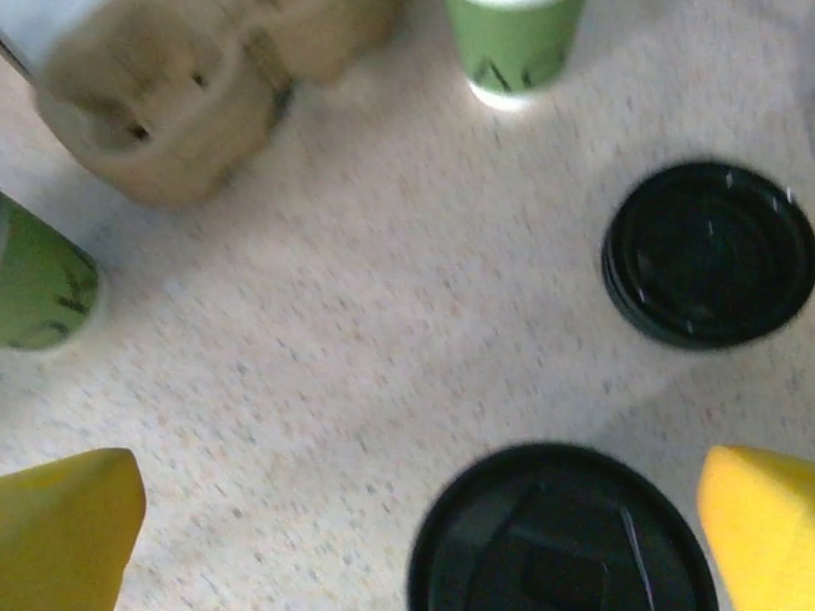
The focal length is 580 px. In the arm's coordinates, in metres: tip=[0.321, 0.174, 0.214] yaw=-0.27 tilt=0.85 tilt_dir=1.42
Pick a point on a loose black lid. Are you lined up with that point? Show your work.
Loose black lid: at (711, 255)
Spot straight below the gripper: (458, 485)
Offset right in the image ~ 0.120 m
Offset up in the image ~ 0.103 m
Image right, in the arm's axes = (cos(yaw), sin(yaw)) = (cos(-0.27), sin(-0.27)) = (0.964, -0.267)
Image up, in the arm's axes = (-sin(yaw), cos(yaw)) = (0.267, 0.964)
Move = offset right * image right + offset up * image up = 0.120 * (0.964, -0.267) + 0.103 * (0.267, 0.964) = (0.143, 0.067) m
Target = tip + move = (0.321, 0.174) + (0.143, 0.067) = (0.464, 0.241) m
Distance to move = sqrt(0.143**2 + 0.067**2) = 0.158 m
Lined up (within 0.02 m)? 0.158 >= 0.02, so no
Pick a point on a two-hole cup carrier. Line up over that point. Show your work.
Two-hole cup carrier: at (209, 44)
Spot straight below the gripper: (458, 485)
Offset right in the image ~ -0.124 m
Offset up in the image ~ 0.218 m
Image right, in the arm's axes = (cos(yaw), sin(yaw)) = (cos(-0.27), sin(-0.27)) = (0.964, -0.267)
Image up, in the arm's axes = (-sin(yaw), cos(yaw)) = (0.267, 0.964)
Move = offset right * image right + offset up * image up = -0.124 * (0.964, -0.267) + 0.218 * (0.267, 0.964) = (-0.061, 0.243) m
Target = tip + move = (0.321, 0.174) + (-0.061, 0.243) = (0.260, 0.417) m
Distance to move = sqrt((-0.061)**2 + 0.243**2) = 0.251 m
Lined up before the move (within 0.02 m)? 0.251 >= 0.02, so no
